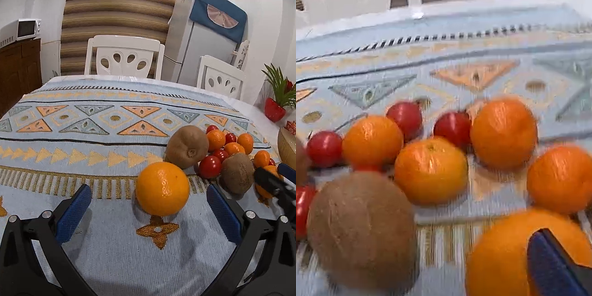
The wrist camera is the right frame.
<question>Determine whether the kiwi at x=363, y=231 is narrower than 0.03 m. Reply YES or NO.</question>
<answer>NO</answer>
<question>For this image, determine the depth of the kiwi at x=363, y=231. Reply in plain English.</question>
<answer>Estimated at 0.150 m.</answer>
